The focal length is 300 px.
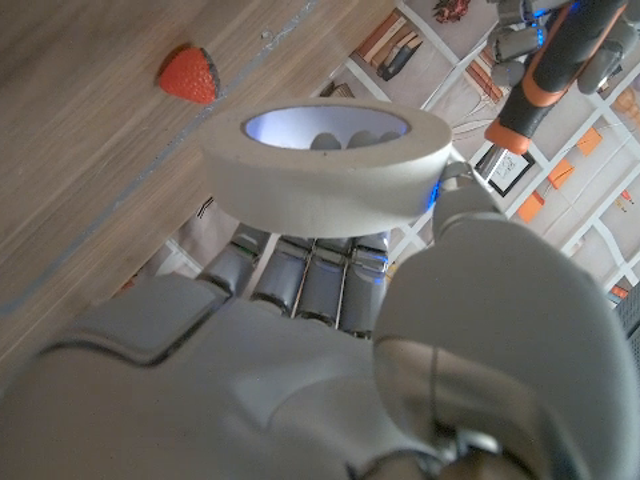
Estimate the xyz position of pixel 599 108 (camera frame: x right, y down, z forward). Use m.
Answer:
(0.649, -0.281, 0.675)

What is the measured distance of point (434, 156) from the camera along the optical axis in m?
0.10

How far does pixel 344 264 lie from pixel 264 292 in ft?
0.12

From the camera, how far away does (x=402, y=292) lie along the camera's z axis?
58mm

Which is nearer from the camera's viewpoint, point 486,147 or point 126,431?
point 126,431

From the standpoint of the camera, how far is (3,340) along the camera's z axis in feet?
1.31

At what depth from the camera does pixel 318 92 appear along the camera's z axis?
2.119ft

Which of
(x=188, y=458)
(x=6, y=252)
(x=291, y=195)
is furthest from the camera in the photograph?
(x=6, y=252)

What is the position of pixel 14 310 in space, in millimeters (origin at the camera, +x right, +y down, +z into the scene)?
(-364, 78, 364)

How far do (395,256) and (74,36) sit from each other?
59.2 cm

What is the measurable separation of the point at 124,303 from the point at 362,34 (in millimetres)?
685

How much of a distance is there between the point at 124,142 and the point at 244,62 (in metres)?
0.16

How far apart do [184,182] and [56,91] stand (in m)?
0.26

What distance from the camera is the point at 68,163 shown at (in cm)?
26.3

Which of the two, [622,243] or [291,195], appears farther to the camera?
[622,243]

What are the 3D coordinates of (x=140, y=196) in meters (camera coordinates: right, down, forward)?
(-0.236, -0.052, 0.401)

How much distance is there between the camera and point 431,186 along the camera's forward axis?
4.05 inches

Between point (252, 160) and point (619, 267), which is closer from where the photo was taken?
point (252, 160)

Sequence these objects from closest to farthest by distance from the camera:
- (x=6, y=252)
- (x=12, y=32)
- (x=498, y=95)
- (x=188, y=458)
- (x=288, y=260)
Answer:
(x=188, y=458) < (x=288, y=260) < (x=12, y=32) < (x=6, y=252) < (x=498, y=95)

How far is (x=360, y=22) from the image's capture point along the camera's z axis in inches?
21.91

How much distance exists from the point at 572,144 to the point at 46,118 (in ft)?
3.00

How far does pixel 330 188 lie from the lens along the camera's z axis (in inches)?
3.72

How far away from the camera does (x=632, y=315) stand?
1.36m
